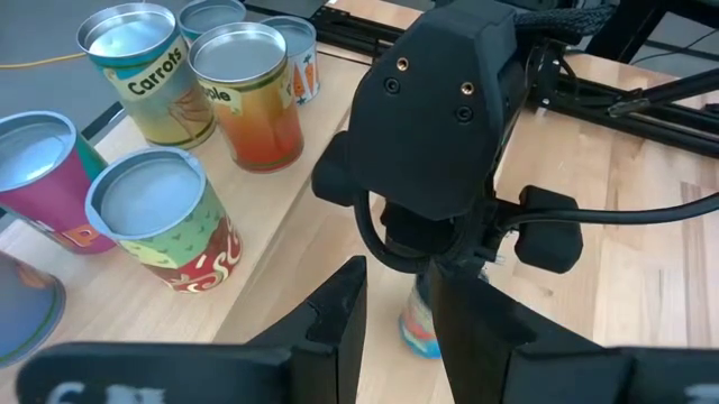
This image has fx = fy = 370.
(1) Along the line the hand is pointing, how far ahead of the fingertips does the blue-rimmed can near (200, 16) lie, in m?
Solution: 0.305 m
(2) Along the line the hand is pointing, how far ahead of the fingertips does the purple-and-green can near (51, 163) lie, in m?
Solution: 0.118 m
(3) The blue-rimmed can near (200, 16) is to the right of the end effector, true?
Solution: No
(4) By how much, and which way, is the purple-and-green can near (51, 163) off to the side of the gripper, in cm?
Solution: Left: 20.1 cm
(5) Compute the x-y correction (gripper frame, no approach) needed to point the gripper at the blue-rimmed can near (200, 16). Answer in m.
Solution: Left: 0.173 m and up: 0.111 m
